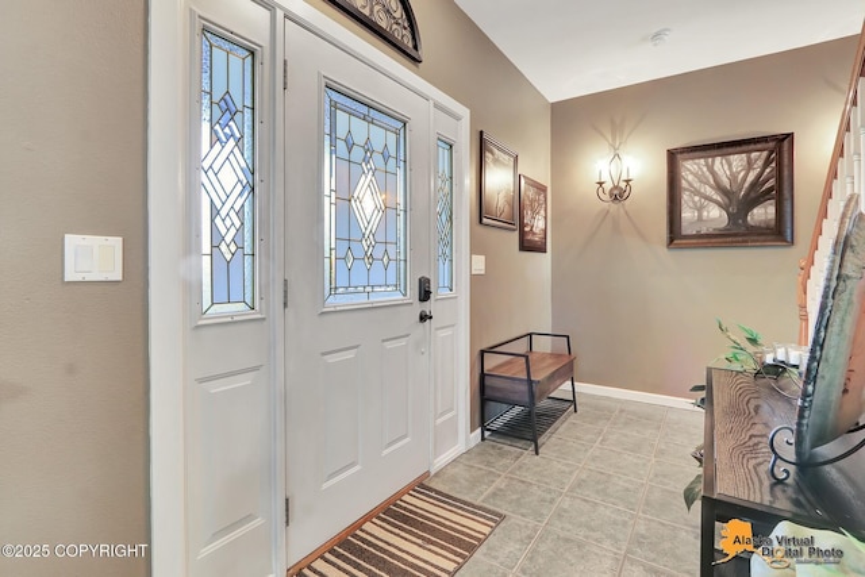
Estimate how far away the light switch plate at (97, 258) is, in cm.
106.1
